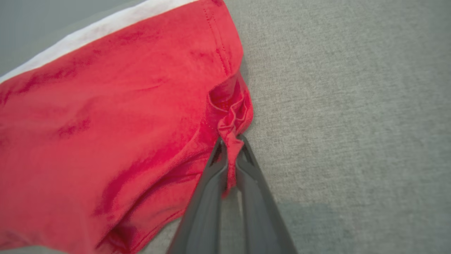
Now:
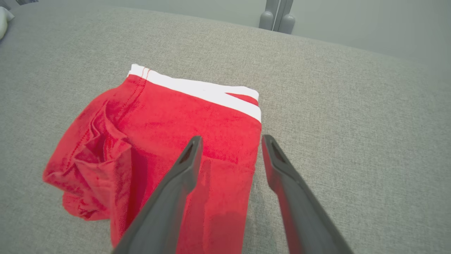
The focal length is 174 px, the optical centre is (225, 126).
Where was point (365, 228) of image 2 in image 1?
[389, 137]
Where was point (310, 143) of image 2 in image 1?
[257, 57]
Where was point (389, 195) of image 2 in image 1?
[408, 73]
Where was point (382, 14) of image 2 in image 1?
out of view
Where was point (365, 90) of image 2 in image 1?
out of view
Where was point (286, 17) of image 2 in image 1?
out of view
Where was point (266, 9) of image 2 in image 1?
out of view
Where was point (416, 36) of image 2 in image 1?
out of view
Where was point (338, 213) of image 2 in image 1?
[331, 131]
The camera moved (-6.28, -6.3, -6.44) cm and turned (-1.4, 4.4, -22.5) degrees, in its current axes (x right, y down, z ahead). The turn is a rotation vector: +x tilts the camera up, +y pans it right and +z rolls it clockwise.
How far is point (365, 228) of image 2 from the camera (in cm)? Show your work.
In image 1: (389, 137)
Lens distortion: too large to triangulate
Depth by eye: about 16.1 cm
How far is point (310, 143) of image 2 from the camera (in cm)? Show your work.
In image 1: (257, 57)
Lens distortion: small
Without the rotation = (257, 57) rotated by (1.4, -4.4, 22.5) degrees = (268, 68)
Disparity in y = 68 - 143 = -75 px
Pixels from centre = 68 - 126 = -58 px
Depth = (focal length * move down - pixels from centre * move ahead) / disparity = (174 * (-6.3) - (-58) * (-6.44)) / (-75) = (-1096.2 - 373.52) / (-75) = -1469.72 / (-75) = 19.6 cm
